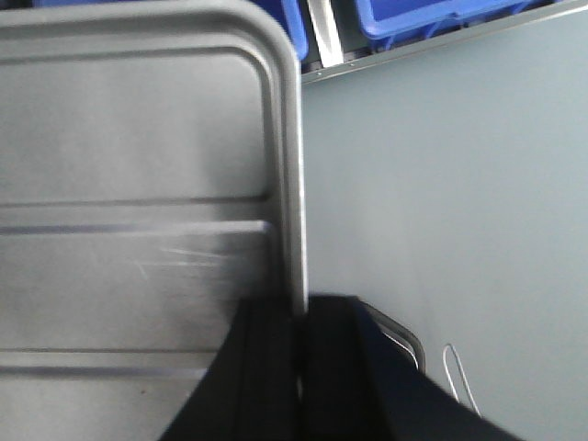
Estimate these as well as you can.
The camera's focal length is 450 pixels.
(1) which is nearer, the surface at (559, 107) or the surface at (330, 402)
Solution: surface at (330, 402)
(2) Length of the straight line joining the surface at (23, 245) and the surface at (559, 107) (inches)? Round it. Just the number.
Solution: 41
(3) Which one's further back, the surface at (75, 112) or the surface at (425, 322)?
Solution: surface at (425, 322)
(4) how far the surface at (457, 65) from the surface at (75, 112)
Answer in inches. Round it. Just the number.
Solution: 37
